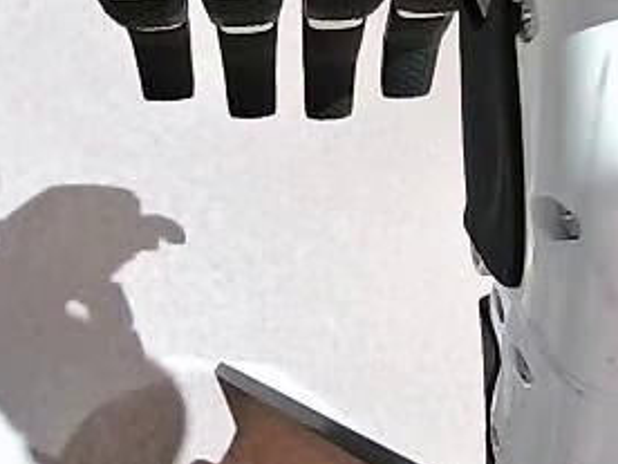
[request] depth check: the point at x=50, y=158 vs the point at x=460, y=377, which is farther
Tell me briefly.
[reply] The point at x=460, y=377 lies farther out.
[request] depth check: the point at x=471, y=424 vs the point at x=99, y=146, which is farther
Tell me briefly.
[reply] The point at x=471, y=424 lies farther out.
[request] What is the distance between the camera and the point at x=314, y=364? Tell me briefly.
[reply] Approximately 588 mm.
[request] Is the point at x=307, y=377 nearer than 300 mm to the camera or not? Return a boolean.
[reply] False
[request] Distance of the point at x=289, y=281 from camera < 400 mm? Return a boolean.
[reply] False
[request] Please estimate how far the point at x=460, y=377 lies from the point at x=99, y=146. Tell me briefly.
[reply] ~362 mm
